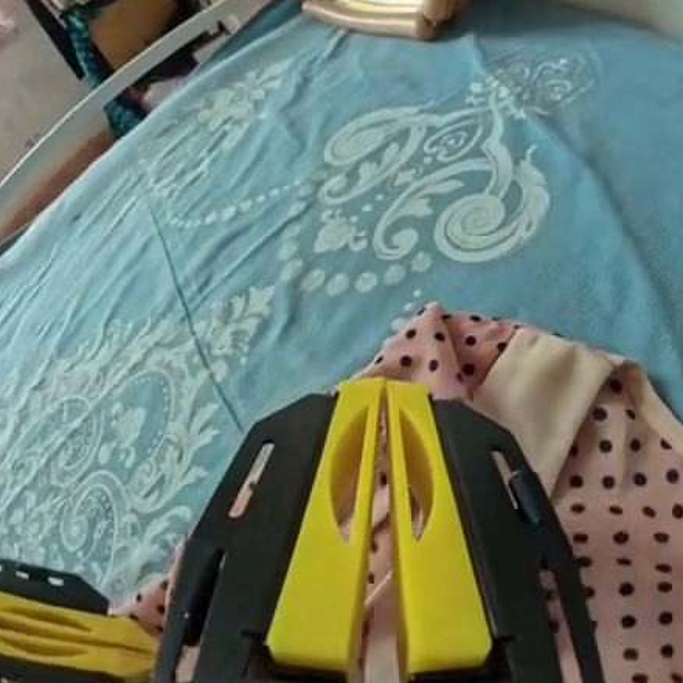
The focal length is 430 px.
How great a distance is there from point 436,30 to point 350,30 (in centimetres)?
15.7

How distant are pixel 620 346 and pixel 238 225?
31.1cm

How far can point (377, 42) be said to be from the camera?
46.8 cm

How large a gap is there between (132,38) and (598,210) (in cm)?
207.9

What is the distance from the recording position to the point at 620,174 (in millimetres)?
239

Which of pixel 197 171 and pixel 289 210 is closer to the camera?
pixel 289 210

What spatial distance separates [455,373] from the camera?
20.6cm

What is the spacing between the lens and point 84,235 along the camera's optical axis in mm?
522

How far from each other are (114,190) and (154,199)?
5.30 inches

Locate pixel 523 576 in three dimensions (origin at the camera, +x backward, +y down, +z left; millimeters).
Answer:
(-62, 39, -31)

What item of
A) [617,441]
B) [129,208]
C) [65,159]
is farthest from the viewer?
[65,159]

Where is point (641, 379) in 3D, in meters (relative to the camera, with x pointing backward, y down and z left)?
(-0.172, 0.014, -0.140)

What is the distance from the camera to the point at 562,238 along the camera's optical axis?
235mm

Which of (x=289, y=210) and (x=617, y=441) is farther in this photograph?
(x=289, y=210)

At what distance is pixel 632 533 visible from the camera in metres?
0.14

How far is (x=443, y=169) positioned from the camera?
30.6 centimetres

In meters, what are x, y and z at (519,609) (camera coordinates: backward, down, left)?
(-0.056, 0.042, -0.028)

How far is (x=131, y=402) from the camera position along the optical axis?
1.045 feet

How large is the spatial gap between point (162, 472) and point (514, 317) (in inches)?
9.57

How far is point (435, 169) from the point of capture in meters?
0.31

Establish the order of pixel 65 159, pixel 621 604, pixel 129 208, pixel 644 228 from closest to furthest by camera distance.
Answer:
1. pixel 621 604
2. pixel 644 228
3. pixel 129 208
4. pixel 65 159

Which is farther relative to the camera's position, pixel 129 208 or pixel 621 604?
pixel 129 208

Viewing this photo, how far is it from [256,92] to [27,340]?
0.42 m
